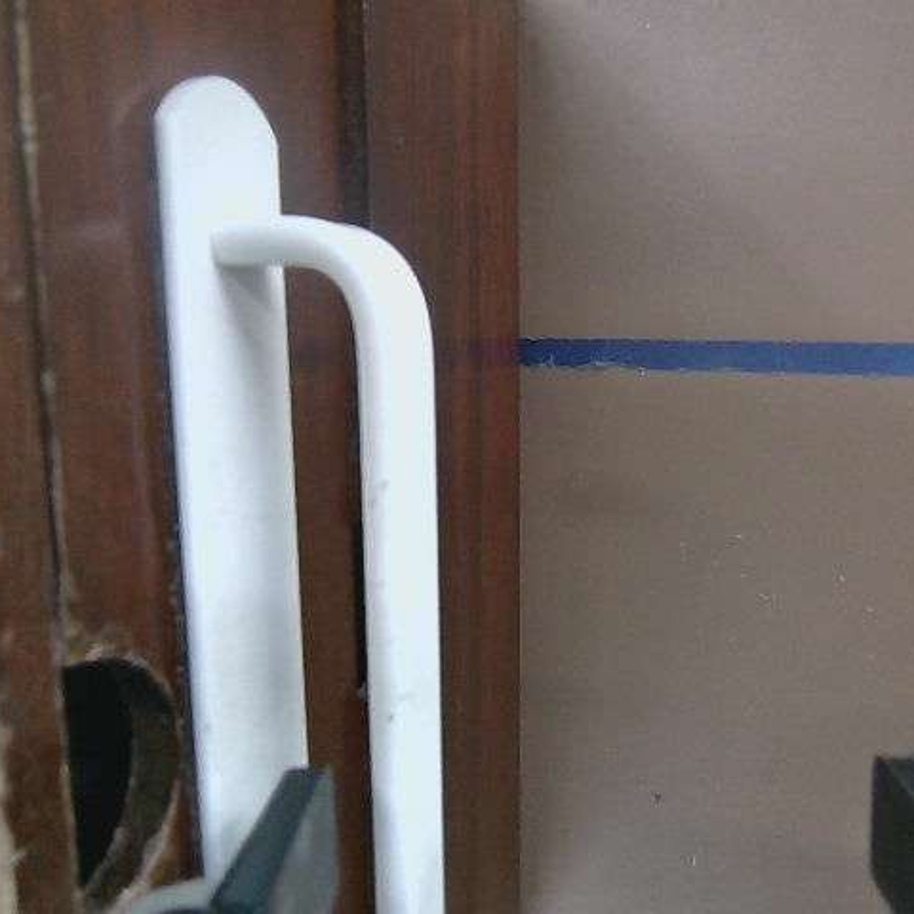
the white handle located at [216, 151] lateral displacement from the gripper axis: 6 centimetres to the left
sensor-to-white handle located at [216, 151] distance: 14 centimetres
Gripper-view vertical move to the white handle located at [216, 151]: up
